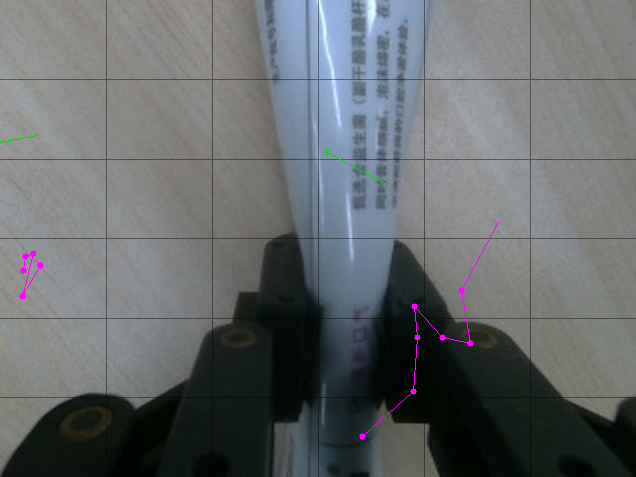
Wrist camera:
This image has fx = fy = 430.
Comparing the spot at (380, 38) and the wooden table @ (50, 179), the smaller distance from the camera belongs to the spot at (380, 38).
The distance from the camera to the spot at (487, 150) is 110 mm.
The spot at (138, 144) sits 103 mm from the camera.
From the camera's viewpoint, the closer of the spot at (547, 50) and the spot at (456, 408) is the spot at (456, 408).
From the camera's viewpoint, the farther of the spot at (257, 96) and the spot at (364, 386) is the spot at (257, 96).
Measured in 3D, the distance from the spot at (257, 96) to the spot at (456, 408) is 78 mm.
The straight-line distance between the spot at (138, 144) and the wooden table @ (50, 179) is 24 mm.
